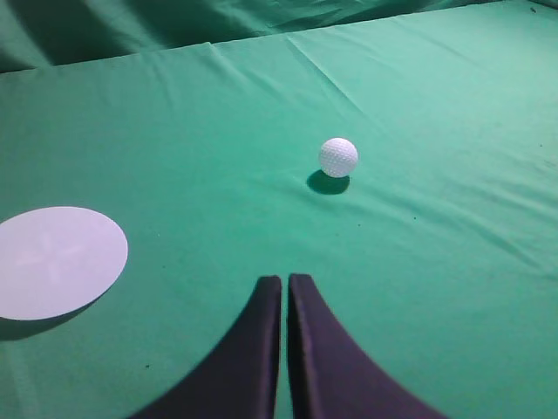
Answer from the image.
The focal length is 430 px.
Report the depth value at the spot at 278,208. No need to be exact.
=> Around 41 cm.
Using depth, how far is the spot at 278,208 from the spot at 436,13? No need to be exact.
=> Estimated: 62 cm.
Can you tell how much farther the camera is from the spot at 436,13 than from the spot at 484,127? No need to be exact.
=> By about 30 cm.
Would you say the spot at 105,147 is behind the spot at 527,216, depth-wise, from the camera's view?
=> Yes
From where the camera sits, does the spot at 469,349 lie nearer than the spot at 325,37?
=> Yes
